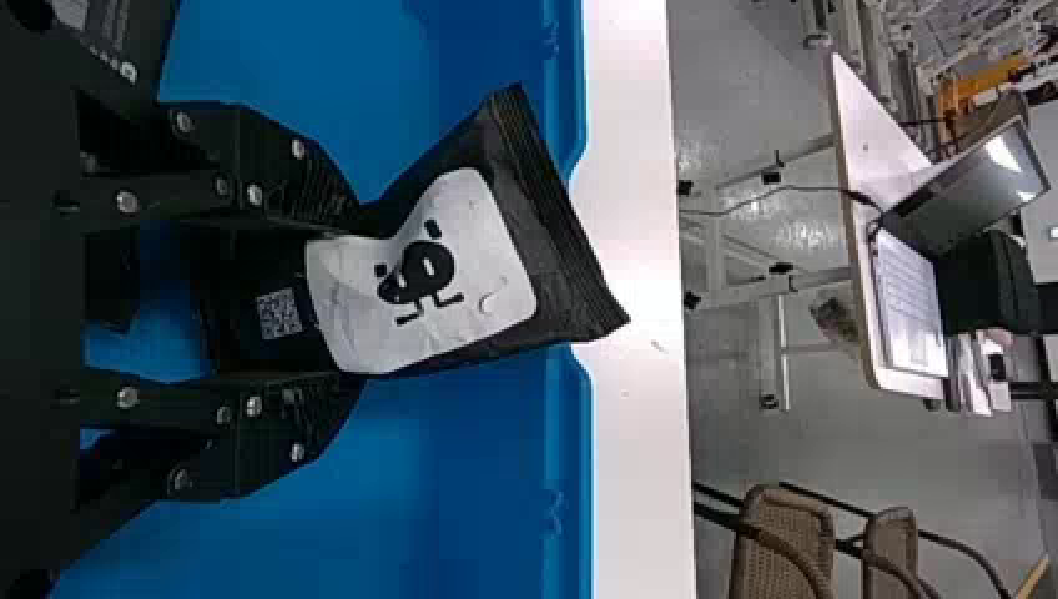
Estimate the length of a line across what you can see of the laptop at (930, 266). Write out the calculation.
Physical size: about 37.2 cm
Opposite edges: (887, 346), (1010, 121)
Size in pixels = sqrt((1010 - 887)^2 + (346 - 121)^2) = 256 px
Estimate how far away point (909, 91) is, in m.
4.360
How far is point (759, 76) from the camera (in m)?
2.536
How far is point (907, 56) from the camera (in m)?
4.331
